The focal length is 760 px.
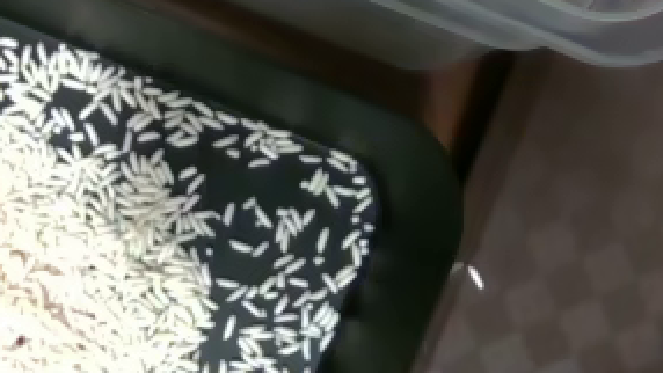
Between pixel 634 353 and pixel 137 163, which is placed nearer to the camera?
pixel 137 163

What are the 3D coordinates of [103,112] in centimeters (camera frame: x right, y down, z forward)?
(-6.3, -2.0, 20.0)

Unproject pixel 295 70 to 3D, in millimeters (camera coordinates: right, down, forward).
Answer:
(-10, -32, 207)

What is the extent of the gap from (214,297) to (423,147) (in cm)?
7.1

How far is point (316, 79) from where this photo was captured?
0.21m

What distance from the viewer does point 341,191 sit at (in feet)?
0.69

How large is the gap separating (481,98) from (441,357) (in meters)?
0.07

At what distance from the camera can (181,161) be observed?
0.20 m

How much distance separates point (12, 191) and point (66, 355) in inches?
1.83

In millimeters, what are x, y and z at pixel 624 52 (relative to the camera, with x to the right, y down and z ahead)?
(47, -22, 128)

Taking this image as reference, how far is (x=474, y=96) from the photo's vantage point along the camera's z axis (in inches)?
8.61

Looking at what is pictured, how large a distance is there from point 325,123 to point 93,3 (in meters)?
0.07

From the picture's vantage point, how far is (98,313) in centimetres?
19.8

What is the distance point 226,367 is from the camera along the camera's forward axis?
0.676 ft

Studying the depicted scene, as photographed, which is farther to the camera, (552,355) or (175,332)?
(552,355)

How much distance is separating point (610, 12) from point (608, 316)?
123 millimetres

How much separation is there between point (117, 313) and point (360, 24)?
100mm

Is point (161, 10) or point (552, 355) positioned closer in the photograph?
point (161, 10)

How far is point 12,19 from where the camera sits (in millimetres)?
197

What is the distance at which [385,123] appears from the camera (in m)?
0.21

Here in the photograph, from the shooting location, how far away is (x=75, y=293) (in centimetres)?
19.6
